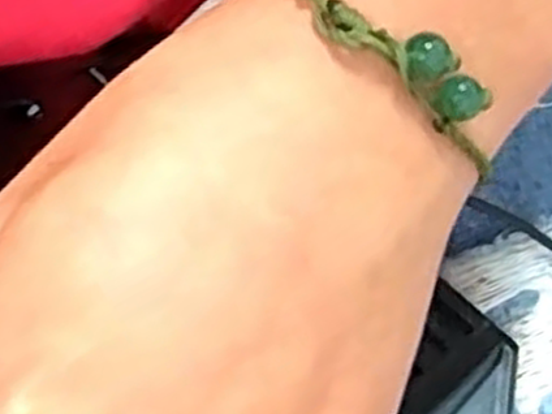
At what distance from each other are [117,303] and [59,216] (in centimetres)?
1.7

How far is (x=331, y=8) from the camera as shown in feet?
0.530

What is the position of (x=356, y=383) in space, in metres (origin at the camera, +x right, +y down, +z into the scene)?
(0.013, 0.030, 0.166)

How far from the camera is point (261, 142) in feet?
0.510

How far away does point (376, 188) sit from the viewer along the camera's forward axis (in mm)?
164

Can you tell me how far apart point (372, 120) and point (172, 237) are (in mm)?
39

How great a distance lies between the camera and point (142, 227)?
0.149m

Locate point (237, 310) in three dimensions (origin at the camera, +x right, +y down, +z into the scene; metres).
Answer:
(-0.005, 0.015, 0.151)

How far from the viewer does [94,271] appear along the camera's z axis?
146 mm

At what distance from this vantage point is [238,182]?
0.153m

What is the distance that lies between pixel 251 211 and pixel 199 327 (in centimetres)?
1.9

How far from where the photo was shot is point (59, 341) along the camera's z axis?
0.142 metres

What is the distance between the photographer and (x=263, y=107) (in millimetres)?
158

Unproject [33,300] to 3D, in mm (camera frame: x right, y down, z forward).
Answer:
(-33, 13, 145)

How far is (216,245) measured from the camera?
0.150 meters

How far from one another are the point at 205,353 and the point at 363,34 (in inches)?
2.20
